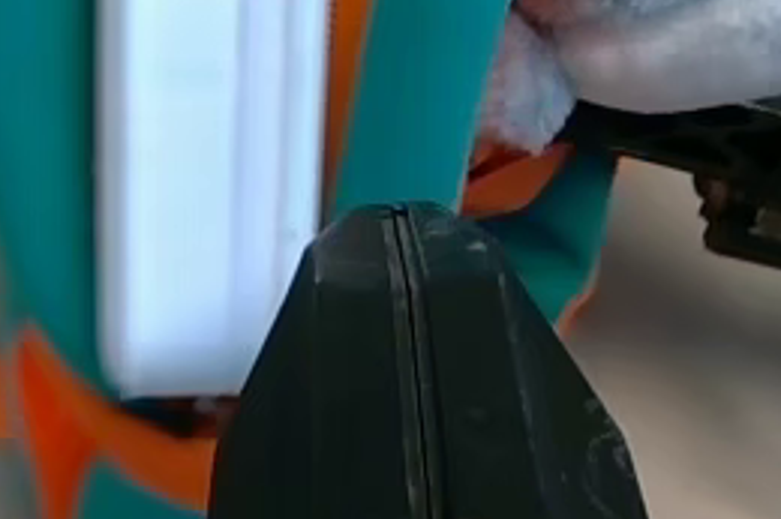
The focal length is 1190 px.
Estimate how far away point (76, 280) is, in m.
0.171
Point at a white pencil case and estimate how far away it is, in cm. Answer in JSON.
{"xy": [208, 82], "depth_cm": 15.4}
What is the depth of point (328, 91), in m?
0.162
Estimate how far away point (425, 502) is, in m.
0.079
